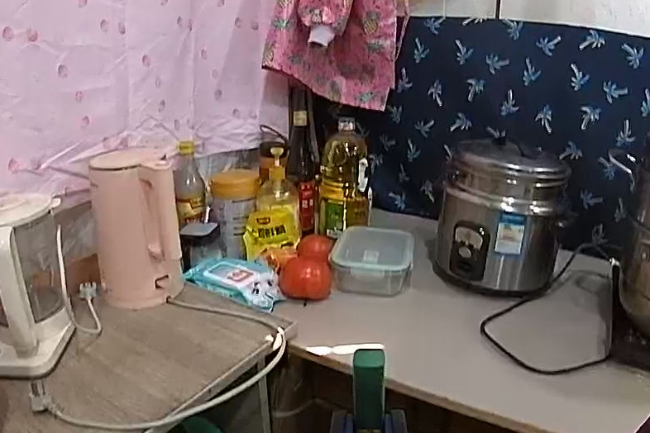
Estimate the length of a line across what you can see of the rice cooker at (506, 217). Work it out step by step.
Real size ≈ 21.8 cm
Edge pixels: (441, 207), (558, 225)
Size in the image = √((558 − 441)² + (225 − 207)²) = 118 px
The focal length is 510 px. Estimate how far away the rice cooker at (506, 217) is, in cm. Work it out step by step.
Depth = focal length × real size ÷ size in the image = 510 × 21.8 ÷ 118 = 94.2 cm
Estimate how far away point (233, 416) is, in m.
0.884
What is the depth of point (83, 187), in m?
0.770
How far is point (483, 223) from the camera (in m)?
0.872
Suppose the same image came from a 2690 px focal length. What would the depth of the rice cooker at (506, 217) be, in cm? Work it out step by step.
Depth = focal length × real size ÷ size in the image = 2690 × 21.8 ÷ 118 = 497.0 cm
